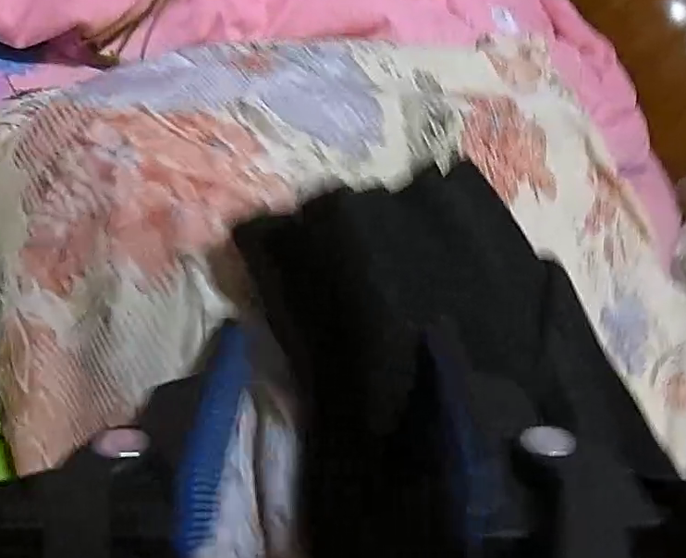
**Find the difference in distance from the camera, point column 149, row 155 versus point column 468, row 491.**
Around 6.7 centimeters.

**From where this photo was taken, how far away is point column 369, row 1?**
Around 47.0 centimeters.

**Quick check: how far is point column 369, row 1 from point column 208, row 498?**
Around 48.3 centimeters.

**Which is nearest the camera out of point column 554, row 44 and point column 208, row 498?**
Point column 208, row 498.

**Is the camera more than 6 centimeters away from point column 164, row 173?**
Yes.

**At what distance from the camera does point column 205, row 332 appear?**
Around 13.1 centimeters.

